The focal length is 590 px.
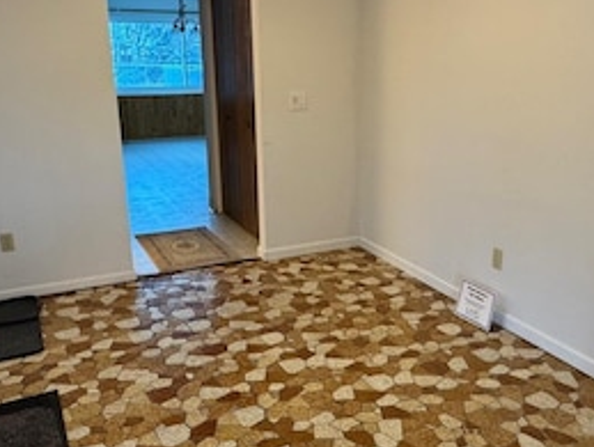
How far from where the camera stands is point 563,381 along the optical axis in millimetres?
2620

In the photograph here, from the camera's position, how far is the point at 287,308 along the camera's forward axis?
3499mm

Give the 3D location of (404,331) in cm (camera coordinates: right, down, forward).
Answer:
(60, 59, 317)

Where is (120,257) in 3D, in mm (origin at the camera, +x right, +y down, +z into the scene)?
(-1135, 227, 3968)

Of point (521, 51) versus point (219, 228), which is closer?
point (521, 51)

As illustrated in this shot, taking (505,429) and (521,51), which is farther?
(521,51)

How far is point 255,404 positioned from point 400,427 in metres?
0.63

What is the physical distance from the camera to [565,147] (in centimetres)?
264

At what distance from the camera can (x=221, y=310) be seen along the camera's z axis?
3.50 m

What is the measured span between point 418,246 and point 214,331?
1.47 meters

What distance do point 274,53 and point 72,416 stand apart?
2544mm

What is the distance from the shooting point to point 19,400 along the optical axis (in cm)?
268

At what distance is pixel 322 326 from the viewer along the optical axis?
3.26 m

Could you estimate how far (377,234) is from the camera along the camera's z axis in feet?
14.3

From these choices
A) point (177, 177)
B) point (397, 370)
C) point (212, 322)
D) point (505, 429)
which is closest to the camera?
point (505, 429)

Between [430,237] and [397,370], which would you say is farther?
[430,237]

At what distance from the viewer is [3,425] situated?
98.8 inches

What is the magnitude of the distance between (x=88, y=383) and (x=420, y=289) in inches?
79.1

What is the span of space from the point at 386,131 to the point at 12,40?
7.65 ft

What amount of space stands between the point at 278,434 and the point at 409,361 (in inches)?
32.1

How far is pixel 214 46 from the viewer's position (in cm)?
506

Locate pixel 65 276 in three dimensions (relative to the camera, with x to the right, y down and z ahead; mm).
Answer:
(-1447, 336, 3868)

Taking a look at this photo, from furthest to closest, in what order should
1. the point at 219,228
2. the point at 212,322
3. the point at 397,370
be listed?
the point at 219,228, the point at 212,322, the point at 397,370
